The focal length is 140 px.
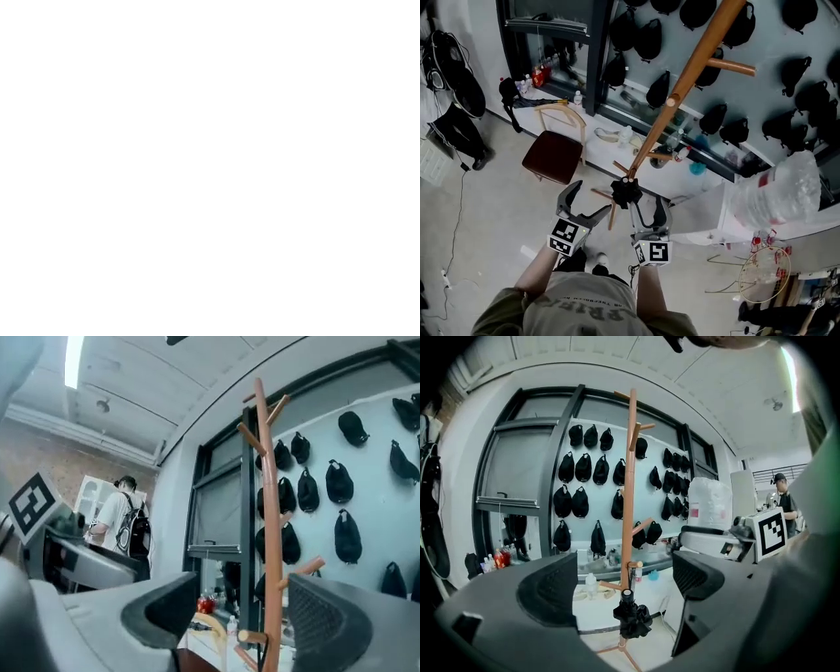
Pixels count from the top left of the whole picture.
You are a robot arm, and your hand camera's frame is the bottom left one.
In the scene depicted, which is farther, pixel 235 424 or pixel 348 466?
pixel 235 424

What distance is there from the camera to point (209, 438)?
6.378ft

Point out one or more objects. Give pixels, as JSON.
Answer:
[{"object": "person", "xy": [117, 523]}]

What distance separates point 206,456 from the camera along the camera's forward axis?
6.904 ft

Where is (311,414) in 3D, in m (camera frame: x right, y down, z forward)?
(0.808, -0.773, 0.837)

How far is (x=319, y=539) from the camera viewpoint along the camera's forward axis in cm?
60.1

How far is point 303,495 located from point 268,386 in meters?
1.20

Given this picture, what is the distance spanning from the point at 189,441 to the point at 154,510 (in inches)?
48.78

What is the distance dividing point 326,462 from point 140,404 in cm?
238.2

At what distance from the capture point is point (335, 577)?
1.549 ft

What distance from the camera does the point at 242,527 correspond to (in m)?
0.96

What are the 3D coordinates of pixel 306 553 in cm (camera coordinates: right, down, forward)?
(54.1, 29.1, 64.2)

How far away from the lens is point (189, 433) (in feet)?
6.21

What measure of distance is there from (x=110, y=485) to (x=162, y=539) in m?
1.30

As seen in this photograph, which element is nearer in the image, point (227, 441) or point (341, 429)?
point (341, 429)

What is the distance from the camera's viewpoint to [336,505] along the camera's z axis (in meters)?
0.56

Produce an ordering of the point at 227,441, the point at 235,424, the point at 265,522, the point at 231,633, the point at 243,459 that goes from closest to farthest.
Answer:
the point at 265,522, the point at 231,633, the point at 243,459, the point at 235,424, the point at 227,441

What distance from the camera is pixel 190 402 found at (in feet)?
5.54
